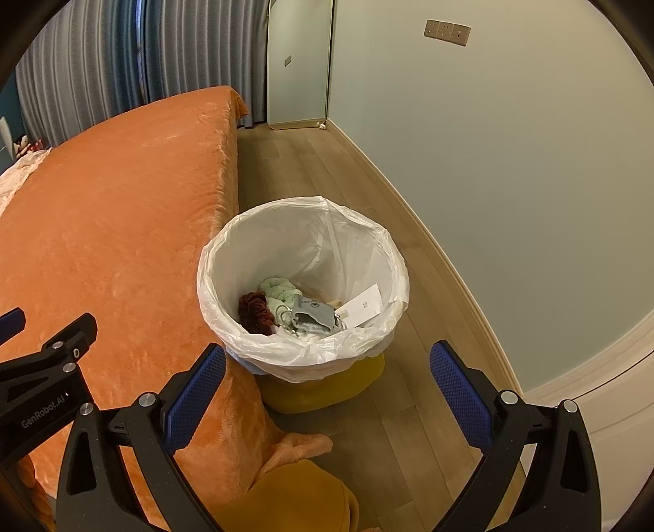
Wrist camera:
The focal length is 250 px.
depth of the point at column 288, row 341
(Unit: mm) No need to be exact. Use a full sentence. The camera is separated from the point at column 288, row 341 by 233 millimeters.
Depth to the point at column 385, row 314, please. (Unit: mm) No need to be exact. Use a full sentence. From the lens, the point at column 385, row 314 is about 303 millimeters away.
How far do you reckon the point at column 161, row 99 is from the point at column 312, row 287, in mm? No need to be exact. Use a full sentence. The distance separating the point at column 161, row 99 and the point at column 312, row 287 is roughly 1994 millimeters.
